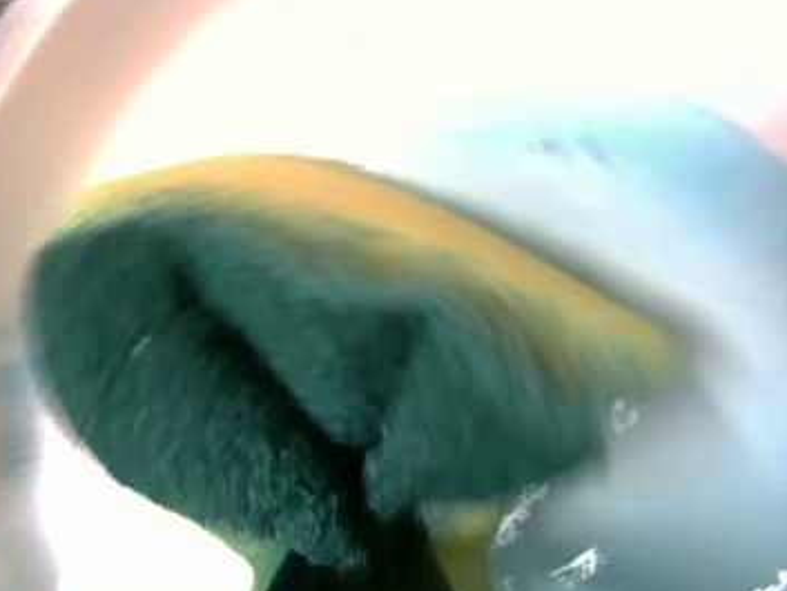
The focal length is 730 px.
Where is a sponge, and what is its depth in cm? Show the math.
Location: (324, 366)
Edges: (90, 192), (482, 501)
Size in the image = √((482 − 90)² + (501 − 192)²) = 499 px
Physical size ≈ 6.8 cm
Distance = focal length × physical size ÷ size in the image = 730 × 6.8 ÷ 499 = 9.9 cm
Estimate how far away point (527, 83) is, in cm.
8.8
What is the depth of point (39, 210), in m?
0.102
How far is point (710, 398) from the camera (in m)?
0.091
